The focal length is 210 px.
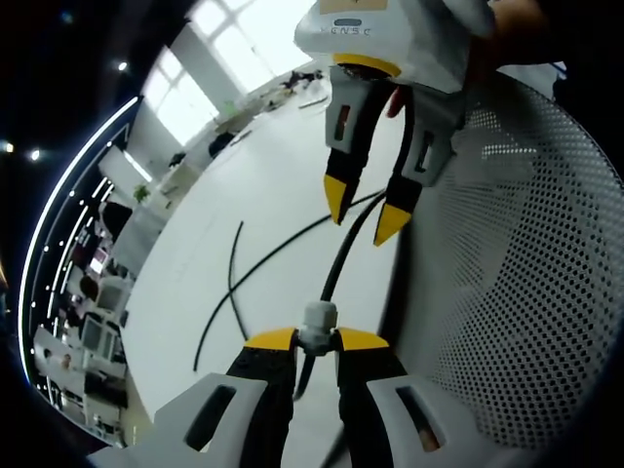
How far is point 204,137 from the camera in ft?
4.874

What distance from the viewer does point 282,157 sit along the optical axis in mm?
634

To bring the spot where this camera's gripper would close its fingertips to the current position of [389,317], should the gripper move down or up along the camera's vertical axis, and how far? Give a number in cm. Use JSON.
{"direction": "down", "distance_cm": 4.2}

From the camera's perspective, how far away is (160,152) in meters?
3.580

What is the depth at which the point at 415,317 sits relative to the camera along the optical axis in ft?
0.700

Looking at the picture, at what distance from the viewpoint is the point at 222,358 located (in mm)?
295

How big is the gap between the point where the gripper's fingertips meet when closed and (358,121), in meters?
0.136

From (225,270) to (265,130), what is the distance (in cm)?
84.2

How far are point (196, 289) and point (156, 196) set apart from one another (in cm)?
305.6

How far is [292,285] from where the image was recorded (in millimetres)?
323

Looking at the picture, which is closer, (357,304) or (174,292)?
(357,304)

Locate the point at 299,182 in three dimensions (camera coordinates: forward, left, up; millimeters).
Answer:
(488, 38, 129)

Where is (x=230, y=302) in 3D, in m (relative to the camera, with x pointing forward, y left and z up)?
(0.365, 0.166, -0.131)

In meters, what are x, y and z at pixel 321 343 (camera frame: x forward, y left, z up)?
(0.103, -0.003, -0.060)

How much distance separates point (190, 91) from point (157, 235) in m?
2.602

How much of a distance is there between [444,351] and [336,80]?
273mm

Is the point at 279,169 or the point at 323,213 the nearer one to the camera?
the point at 323,213

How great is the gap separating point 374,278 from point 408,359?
0.385 feet

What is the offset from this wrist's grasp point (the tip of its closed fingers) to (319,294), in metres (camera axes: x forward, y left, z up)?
(0.176, -0.002, -0.027)

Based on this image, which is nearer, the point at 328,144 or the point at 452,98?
the point at 452,98

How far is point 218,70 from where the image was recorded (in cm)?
185.2

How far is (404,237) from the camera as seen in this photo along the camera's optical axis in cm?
28.3

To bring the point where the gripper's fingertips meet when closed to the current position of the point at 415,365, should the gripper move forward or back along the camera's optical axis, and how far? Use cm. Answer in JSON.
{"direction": "forward", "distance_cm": 6.5}

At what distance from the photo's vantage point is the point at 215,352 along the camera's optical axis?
0.309m

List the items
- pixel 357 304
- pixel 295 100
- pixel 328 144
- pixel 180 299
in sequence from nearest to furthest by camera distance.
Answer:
pixel 328 144 → pixel 357 304 → pixel 180 299 → pixel 295 100

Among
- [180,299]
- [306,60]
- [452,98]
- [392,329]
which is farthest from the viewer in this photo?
[306,60]

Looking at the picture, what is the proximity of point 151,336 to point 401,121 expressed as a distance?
97.9 centimetres
